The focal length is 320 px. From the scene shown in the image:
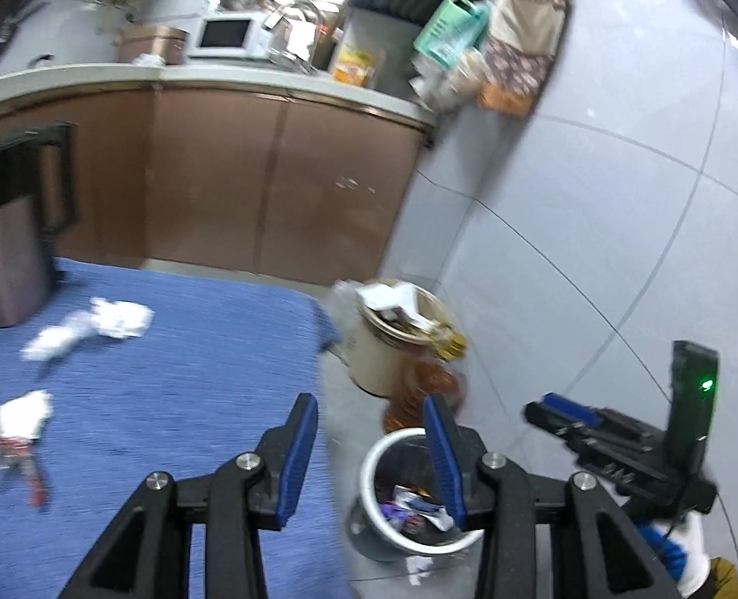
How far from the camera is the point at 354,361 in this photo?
0.921 m

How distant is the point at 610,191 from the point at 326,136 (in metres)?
0.774

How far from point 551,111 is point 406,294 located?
657mm

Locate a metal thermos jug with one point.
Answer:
(11, 229)

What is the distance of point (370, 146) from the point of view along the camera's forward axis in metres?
0.897

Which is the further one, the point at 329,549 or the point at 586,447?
the point at 329,549

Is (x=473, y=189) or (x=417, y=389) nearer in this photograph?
(x=417, y=389)

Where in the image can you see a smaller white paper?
(21,413)

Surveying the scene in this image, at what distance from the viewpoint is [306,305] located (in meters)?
0.434

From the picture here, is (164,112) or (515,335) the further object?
(164,112)

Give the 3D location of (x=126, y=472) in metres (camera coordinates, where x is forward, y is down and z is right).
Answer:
(0.172, 0.138, -0.201)

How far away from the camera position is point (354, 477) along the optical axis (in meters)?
0.686

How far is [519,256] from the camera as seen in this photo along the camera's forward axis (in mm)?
645

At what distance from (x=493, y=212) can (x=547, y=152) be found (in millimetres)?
232

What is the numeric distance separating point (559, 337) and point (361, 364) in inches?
21.89

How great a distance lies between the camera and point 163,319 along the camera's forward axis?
1.068 ft

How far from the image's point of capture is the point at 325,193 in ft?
3.191

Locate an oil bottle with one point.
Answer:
(427, 383)

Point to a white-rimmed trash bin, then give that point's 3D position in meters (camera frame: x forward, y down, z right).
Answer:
(375,465), at (0.464, 0.270, 0.011)

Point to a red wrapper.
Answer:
(14, 453)

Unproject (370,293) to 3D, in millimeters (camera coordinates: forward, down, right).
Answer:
(826, -16, 4)

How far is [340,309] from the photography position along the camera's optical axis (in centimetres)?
94.5

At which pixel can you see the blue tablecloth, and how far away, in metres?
(180, 383), 0.266 metres
